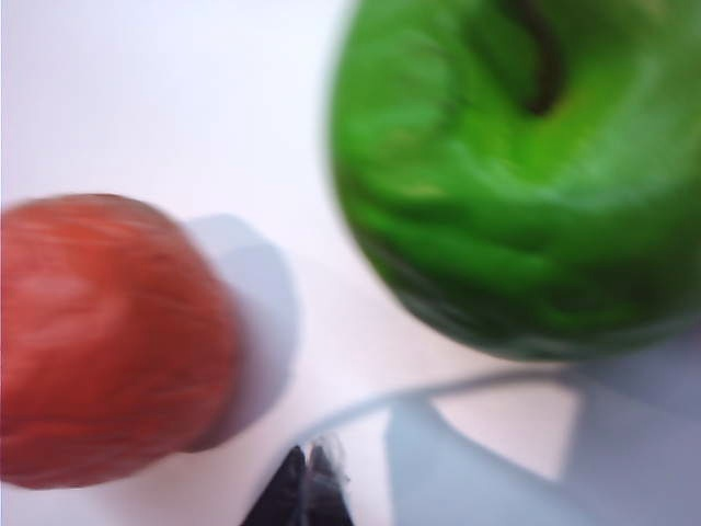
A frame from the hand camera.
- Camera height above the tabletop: 0.136 m
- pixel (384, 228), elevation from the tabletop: 0.064 m
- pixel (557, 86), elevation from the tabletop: 0.066 m
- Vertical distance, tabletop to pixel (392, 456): 0.000 m
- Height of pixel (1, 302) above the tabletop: 0.069 m
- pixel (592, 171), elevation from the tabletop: 0.068 m
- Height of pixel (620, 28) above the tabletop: 0.069 m
